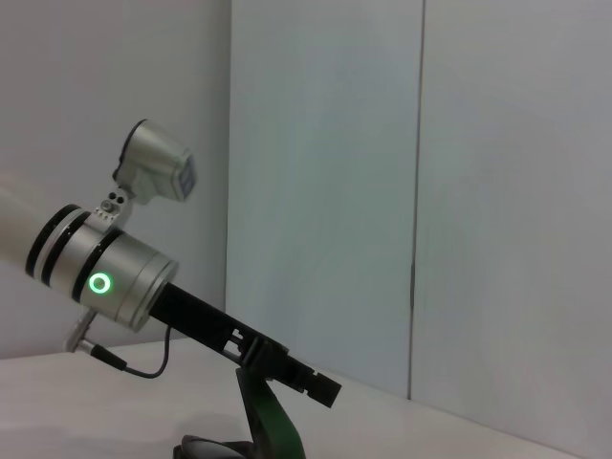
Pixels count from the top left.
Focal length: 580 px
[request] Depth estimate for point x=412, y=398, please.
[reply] 66.9 centimetres
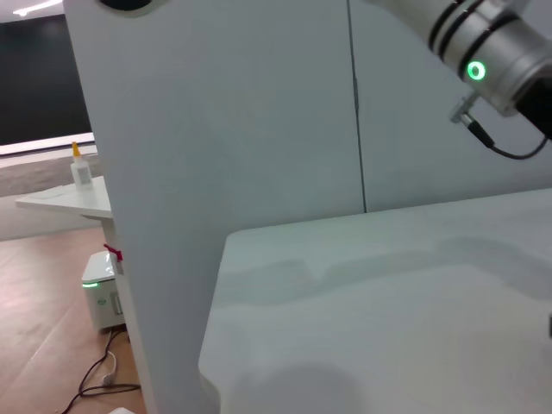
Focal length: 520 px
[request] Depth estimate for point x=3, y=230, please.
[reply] 431.6 centimetres
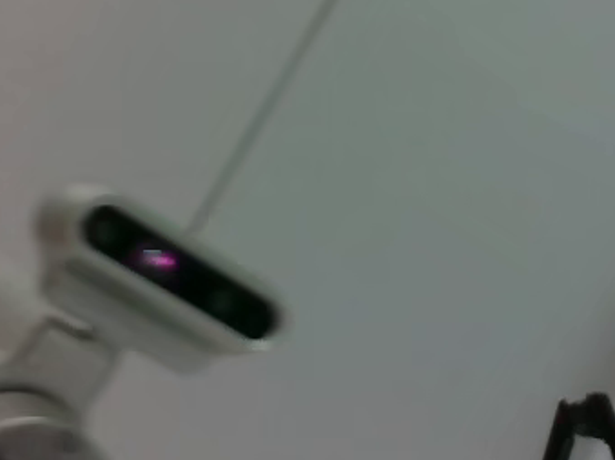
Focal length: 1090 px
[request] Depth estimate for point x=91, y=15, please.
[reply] 72.9 centimetres
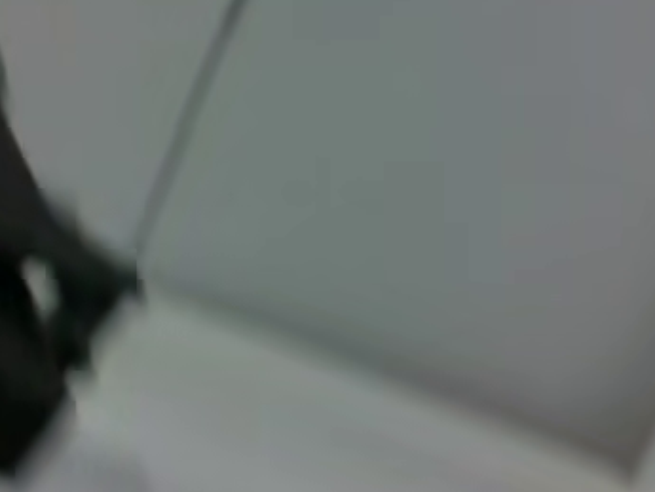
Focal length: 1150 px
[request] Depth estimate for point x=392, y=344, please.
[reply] 77.6 centimetres
